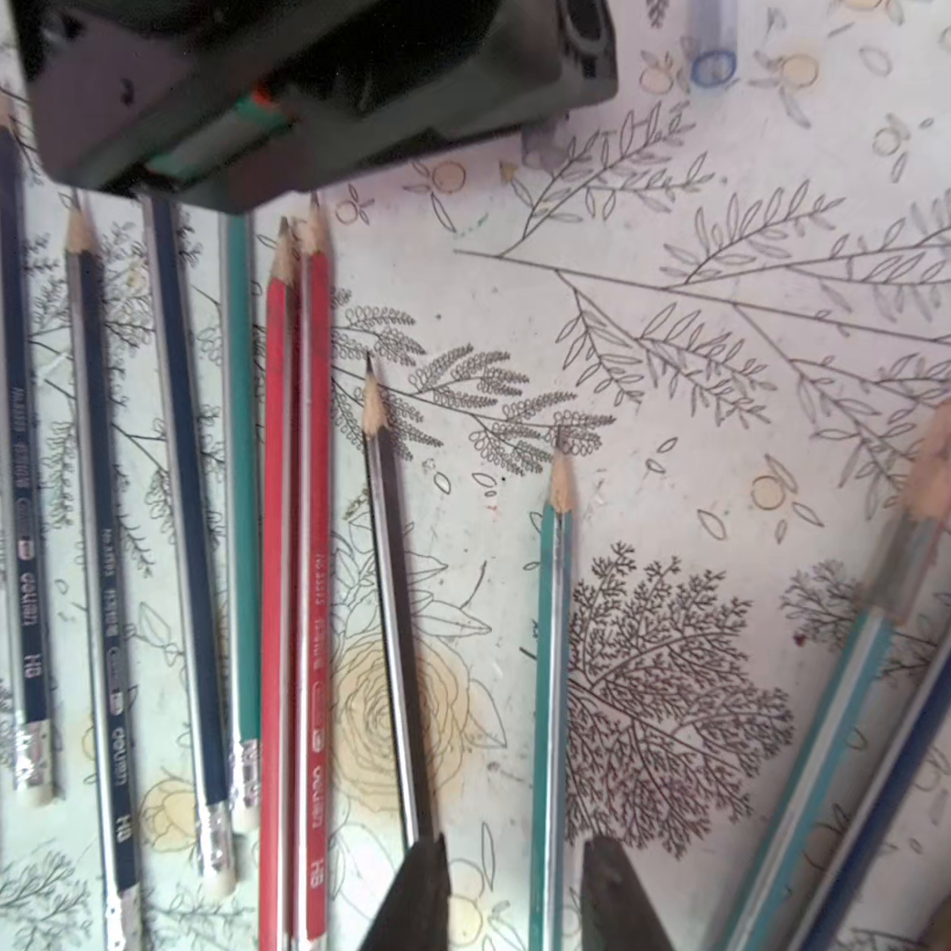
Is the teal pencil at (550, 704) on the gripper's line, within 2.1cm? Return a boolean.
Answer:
true
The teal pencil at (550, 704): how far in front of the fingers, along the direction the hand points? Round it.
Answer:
about 5cm
